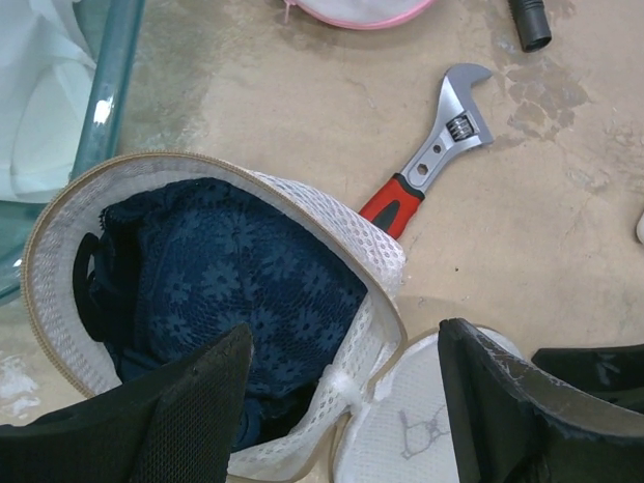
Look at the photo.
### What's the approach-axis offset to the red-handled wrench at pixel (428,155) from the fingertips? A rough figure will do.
203 mm in the pointing direction.

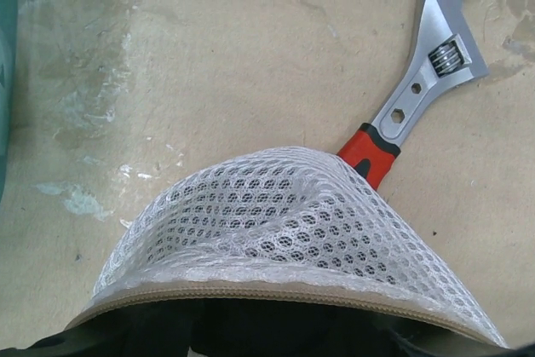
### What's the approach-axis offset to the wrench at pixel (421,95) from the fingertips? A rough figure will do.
121 mm in the pointing direction.

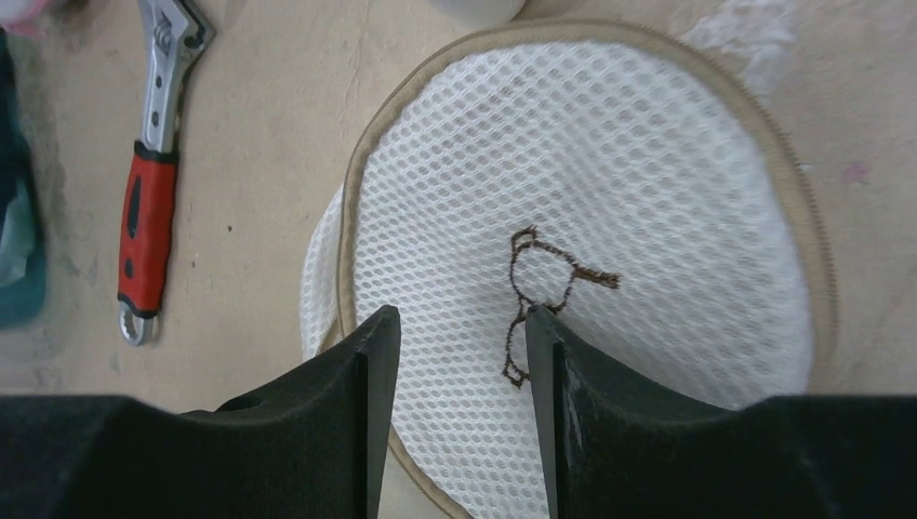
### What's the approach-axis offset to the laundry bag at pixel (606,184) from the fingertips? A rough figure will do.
14 mm in the pointing direction.

